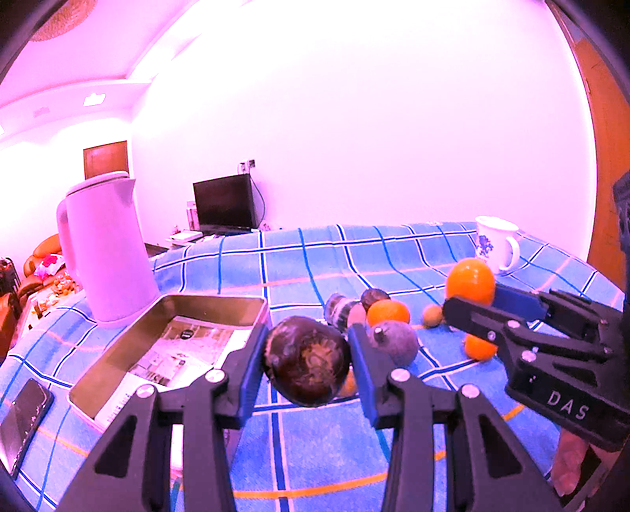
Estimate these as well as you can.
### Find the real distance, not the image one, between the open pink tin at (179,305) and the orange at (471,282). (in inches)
12.4 inches.

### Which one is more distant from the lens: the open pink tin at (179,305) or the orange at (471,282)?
The open pink tin.

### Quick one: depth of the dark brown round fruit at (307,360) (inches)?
3.7 inches.

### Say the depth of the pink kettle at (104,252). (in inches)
10.0 inches.

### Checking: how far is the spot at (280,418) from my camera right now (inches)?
6.6 inches.

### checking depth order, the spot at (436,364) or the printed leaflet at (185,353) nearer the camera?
The spot at (436,364).

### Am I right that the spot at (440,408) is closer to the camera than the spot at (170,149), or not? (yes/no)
Yes.

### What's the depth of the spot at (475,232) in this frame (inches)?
18.6 inches.

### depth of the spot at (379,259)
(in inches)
17.2 inches.

